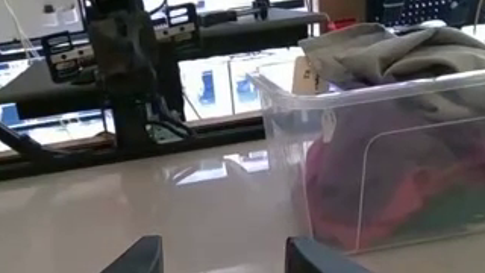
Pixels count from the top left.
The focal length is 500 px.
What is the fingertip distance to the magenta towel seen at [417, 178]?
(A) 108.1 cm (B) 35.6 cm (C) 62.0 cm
B

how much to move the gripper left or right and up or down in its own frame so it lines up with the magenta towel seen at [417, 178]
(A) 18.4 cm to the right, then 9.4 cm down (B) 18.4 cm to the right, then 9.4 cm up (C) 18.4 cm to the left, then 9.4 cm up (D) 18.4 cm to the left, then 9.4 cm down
A

